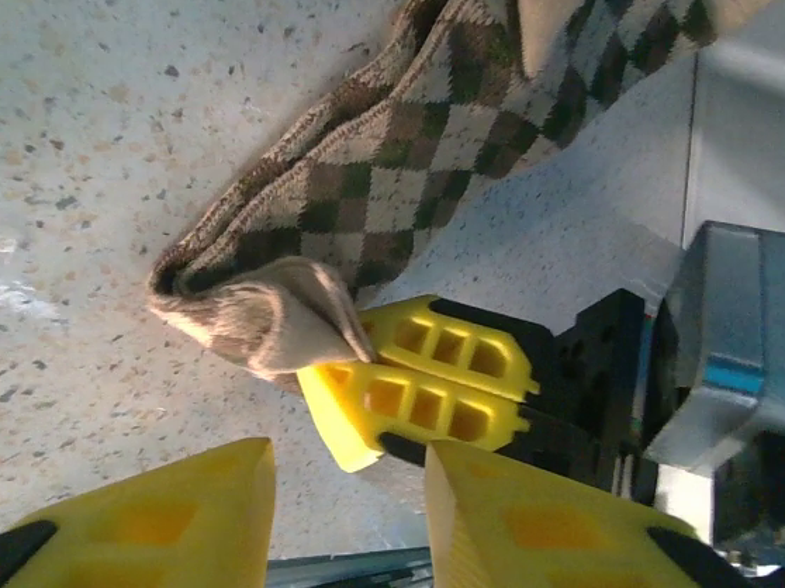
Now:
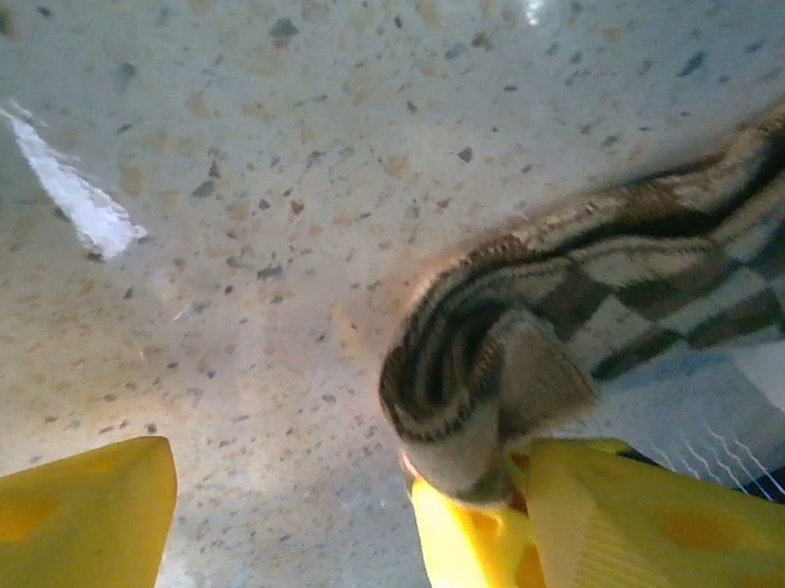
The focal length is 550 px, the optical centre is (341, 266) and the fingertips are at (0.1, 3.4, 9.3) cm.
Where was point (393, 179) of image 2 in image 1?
[123, 104]
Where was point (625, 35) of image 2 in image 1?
out of view
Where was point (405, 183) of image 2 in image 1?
[136, 105]
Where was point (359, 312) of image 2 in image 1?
[164, 220]
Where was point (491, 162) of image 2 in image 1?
[197, 72]
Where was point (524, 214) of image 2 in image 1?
[254, 107]
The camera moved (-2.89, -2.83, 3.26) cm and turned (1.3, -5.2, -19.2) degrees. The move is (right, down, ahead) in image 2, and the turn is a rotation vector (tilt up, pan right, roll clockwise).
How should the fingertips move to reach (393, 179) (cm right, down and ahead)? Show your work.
Same point in image 1: (123, 104)
Lens distortion: small
Corrected for the turn = (123, 104) rotated by (-1.3, 5.2, 19.2) degrees = (240, 69)
Parallax in x = 240 - 393 = -153 px
Pixels from centre = 240 - 341 = -101 px
Depth = (focal length × move right - pixels from centre × move ahead) / parallax = (550 × (-2.89) - (-101) × 3.26) / (-153) = (-1589.5 - (-329.26)) / (-153) = -1260.24 / (-153) = 8.2 cm
Right of the camera = (x - centre x) × depth / focal length = (393 - 341) × 8.2 / 550 = 0.8 cm
Down from the camera = (y - centre y) × depth / focal length = (179 - 266) × 8.2 / 550 = -1.3 cm
From the fingertips = (right, down, depth) - fingertips = (0.8, -1.3, 8.2) - (0.1, 3.4, 9.3) = (0.7, -4.7, -1.1) cm
Between the fingers? no
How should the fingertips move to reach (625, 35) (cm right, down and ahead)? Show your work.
Same point in image 1: out of view, so can't triangulate
Estimated depth ≈ 7.7 cm
Right of the camera = (x - centre x) × depth / focal length = (625 - 341) × 7.7 / 550 = 4.0 cm
Down from the camera = (y - centre y) × depth / focal length = (35 - 266) × 7.7 / 550 = -3.2 cm
From the fingertips = (right, down, depth) - fingertips = (4.0, -3.2, 7.7) - (0.1, 3.4, 9.3) = (3.9, -6.6, -1.6) cm
Between the fingers? no
